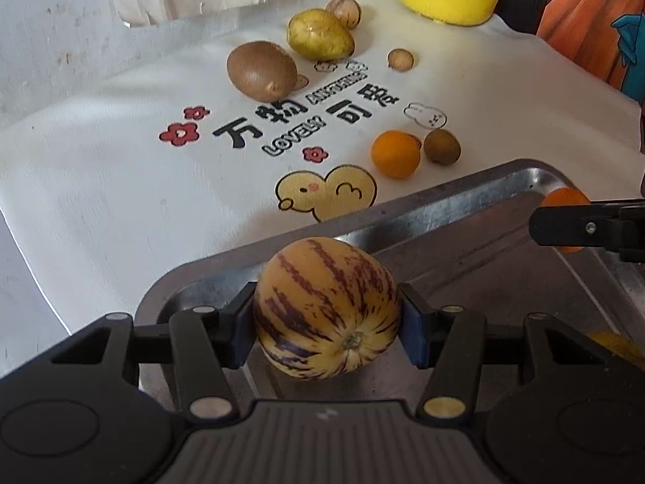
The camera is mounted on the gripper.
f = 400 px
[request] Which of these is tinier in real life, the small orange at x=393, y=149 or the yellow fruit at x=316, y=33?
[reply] small orange
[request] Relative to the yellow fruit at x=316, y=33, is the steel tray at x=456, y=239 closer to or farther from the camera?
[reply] closer
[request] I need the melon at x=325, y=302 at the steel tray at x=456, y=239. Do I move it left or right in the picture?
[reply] right
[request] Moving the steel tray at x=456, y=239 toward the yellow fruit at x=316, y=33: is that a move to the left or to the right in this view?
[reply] left
